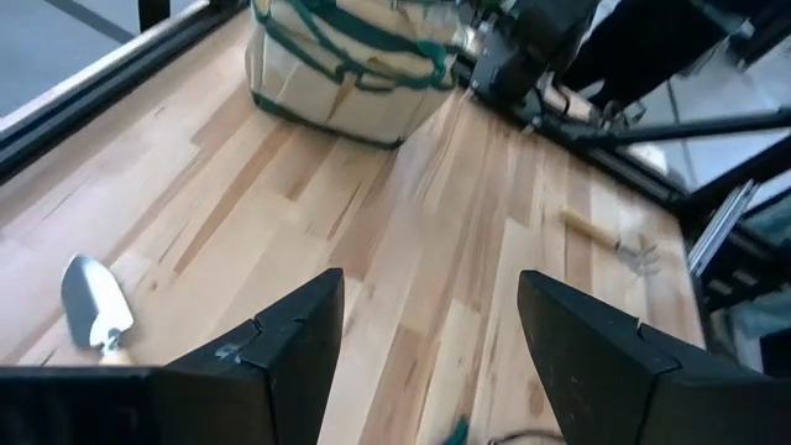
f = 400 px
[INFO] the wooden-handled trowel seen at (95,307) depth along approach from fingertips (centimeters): 14
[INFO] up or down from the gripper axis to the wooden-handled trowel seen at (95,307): down
